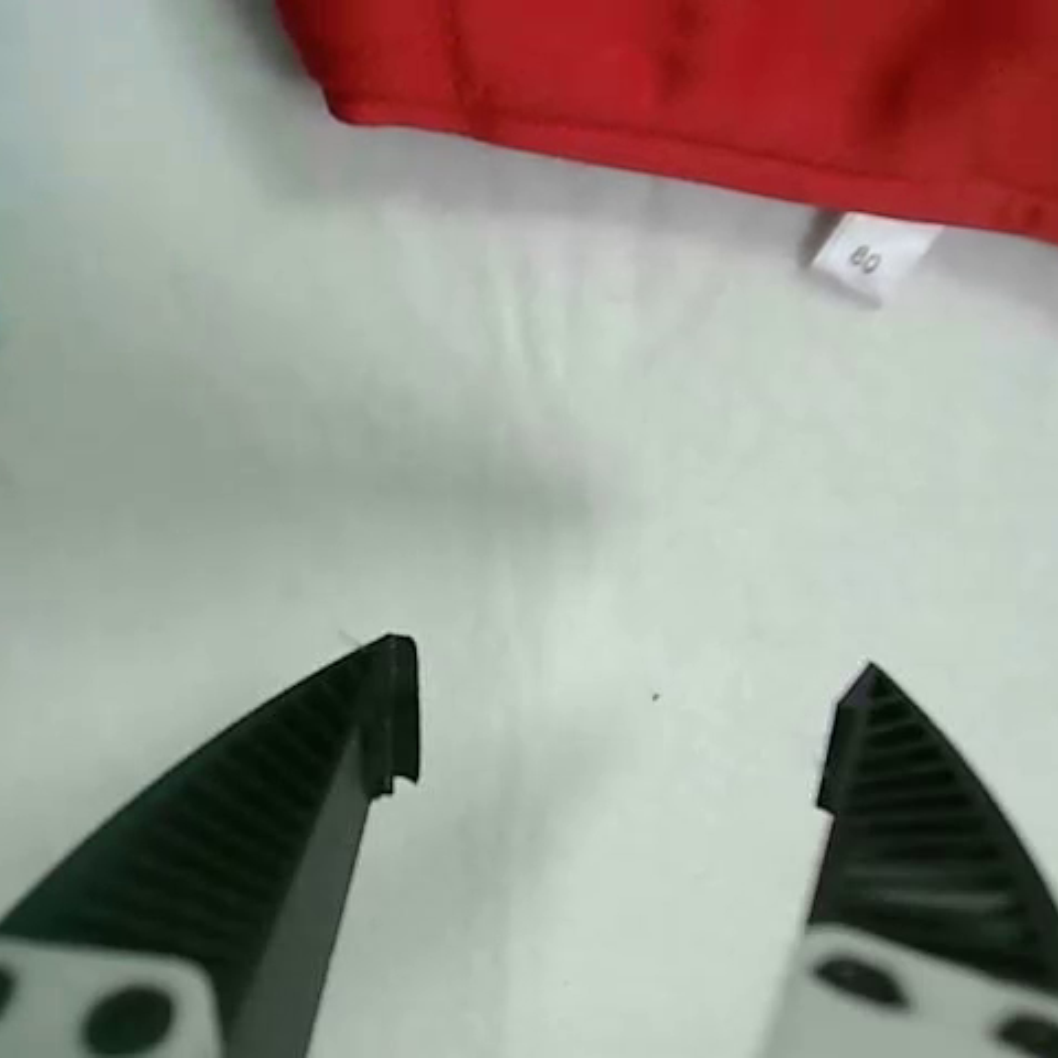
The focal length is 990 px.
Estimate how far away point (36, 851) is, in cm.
16.3
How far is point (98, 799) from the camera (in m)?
0.16
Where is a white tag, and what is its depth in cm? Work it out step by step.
Pixel: (865, 258)
Endpoints: (827, 222), (911, 268)
Apparent size = sqrt((911 - 827)^2 + (268 - 222)^2) = 96 px
Actual size: about 1.4 cm
Depth = focal length * actual size / apparent size = 990 * 1.4 / 96 = 14.4 cm
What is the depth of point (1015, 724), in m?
0.17
